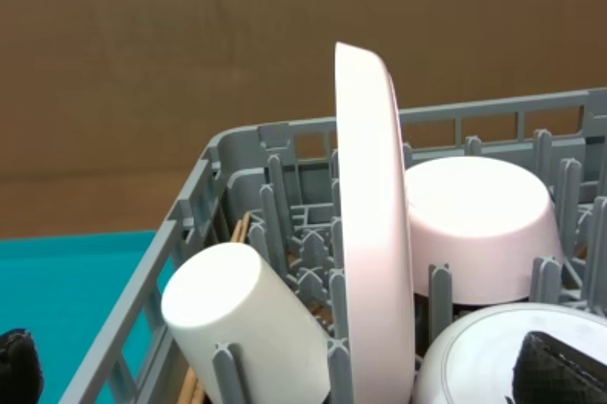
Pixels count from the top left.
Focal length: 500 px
Is the gripper lined up with the white cup at (229, 301) to within 4 centimeters? Return a boolean.
False
what is distance of the teal tray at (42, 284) to the camera
(in centimeters) Reply in plain English.
Close to 46.3 centimeters.
Give the depth of the white cup at (229, 301) relative to the camera. (in centimeters) Reply in plain English.
About 23.5 centimeters.
How far in the gripper's pointing direction does the plate at (369, 145) lie beyond the fingertips? (in centimeters) Reply in plain English.
About 8.9 centimeters along the axis.
Q: in the gripper's frame, how should the end effector translate to align with the plate at (369, 145)? (in centimeters) Reply in plain English.
About 3.2 centimeters to the right and 0.9 centimeters up.
